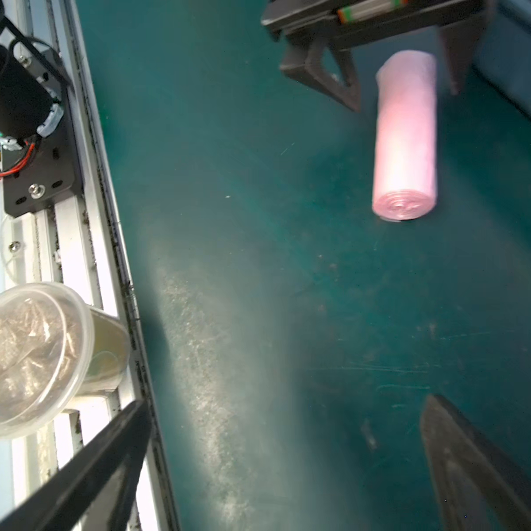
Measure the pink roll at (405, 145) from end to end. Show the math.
Real size ≈ 13.2 cm
Edges: (403, 219), (409, 50)
Size in pixels = sqrt((409 - 403)^2 + (219 - 50)^2) = 169 px
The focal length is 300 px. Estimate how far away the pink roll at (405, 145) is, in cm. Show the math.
Depth = focal length * real size / size in pixels = 300 * 13.2 / 169 = 23.4 cm
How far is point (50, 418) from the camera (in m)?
0.157
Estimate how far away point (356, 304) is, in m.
0.215
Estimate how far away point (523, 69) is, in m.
0.223
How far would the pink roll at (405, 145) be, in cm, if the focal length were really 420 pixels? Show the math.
Depth = focal length * real size / size in pixels = 420 * 13.2 / 169 = 32.8 cm
